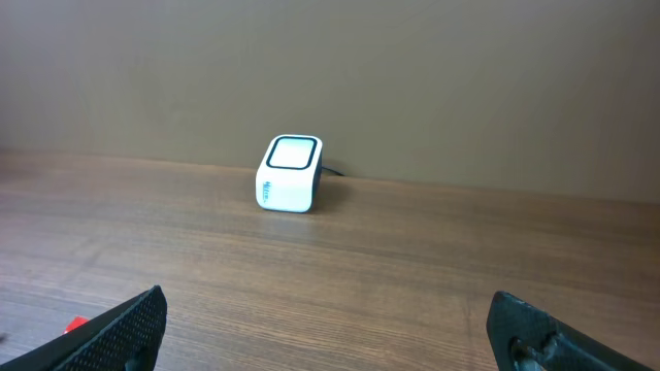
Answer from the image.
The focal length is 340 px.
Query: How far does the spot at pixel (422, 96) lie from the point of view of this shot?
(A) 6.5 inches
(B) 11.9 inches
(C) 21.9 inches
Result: (C)
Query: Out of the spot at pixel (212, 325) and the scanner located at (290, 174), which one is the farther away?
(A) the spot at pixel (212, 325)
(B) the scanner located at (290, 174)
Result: (B)
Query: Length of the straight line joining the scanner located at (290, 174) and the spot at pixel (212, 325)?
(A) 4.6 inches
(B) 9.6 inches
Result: (B)
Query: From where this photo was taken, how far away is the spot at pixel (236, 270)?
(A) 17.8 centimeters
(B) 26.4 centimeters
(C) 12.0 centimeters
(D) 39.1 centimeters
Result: (D)
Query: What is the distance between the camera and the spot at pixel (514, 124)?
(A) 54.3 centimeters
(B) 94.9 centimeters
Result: (A)
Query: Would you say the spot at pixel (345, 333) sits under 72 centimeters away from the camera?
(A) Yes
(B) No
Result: (A)
